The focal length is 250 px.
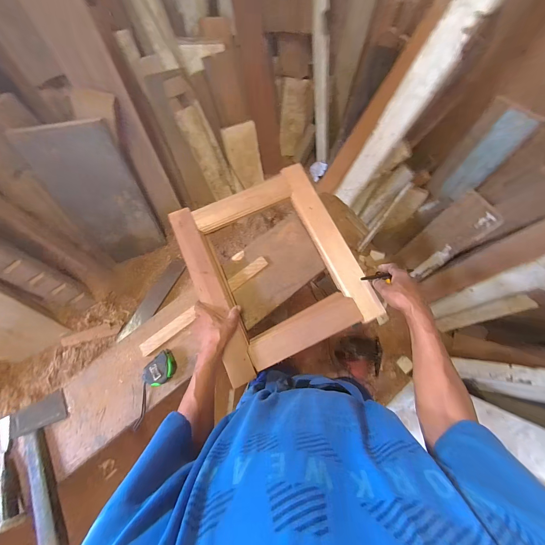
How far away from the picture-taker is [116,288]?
1.187m

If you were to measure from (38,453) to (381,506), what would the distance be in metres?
0.783

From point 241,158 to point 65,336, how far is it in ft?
3.693

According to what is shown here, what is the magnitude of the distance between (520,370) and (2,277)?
2.030m

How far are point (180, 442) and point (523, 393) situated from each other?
1510 mm

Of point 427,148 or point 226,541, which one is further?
point 427,148

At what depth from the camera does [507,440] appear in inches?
38.21

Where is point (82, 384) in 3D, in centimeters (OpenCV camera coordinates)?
(-49.9, 29.4, 66.5)

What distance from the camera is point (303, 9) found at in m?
1.078

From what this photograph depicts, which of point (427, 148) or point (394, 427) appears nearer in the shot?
point (394, 427)

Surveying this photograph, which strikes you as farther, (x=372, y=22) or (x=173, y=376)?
(x=372, y=22)

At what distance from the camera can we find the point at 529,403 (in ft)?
3.752

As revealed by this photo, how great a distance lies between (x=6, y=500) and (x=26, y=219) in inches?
36.10

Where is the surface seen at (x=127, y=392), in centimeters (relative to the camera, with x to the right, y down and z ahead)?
(-37.8, 31.2, 65.9)

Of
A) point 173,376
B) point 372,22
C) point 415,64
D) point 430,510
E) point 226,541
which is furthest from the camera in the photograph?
point 372,22

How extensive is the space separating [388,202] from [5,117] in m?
1.557

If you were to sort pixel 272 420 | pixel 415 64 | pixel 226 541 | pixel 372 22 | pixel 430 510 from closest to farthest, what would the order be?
pixel 226 541, pixel 430 510, pixel 272 420, pixel 415 64, pixel 372 22

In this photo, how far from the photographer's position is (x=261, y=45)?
1.223 m

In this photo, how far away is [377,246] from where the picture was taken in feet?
4.829

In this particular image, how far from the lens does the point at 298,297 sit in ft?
4.545

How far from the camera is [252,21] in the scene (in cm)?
116.8

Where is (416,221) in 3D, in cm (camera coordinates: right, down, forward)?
(75.6, -26.8, 133.1)

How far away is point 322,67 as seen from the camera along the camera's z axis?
116.5 centimetres
